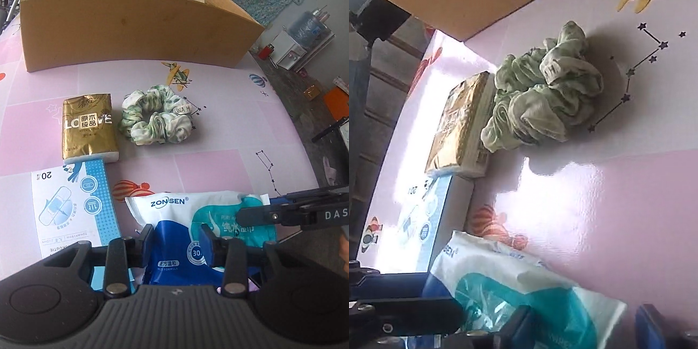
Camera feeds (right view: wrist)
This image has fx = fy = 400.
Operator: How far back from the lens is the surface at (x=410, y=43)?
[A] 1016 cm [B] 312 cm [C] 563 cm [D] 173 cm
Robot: D
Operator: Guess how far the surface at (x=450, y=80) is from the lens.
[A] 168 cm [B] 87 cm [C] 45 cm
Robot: C
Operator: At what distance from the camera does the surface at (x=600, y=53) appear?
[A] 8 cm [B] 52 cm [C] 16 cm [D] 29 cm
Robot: D
